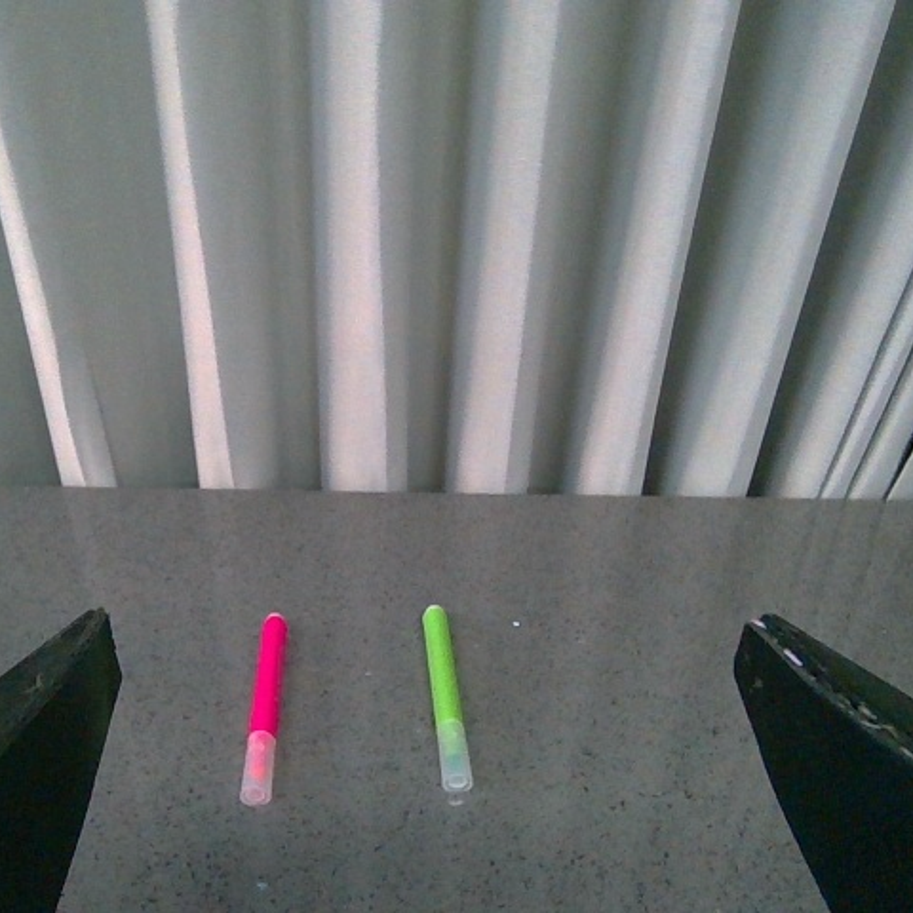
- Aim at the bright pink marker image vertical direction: down
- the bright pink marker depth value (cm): 44.1
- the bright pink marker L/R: left
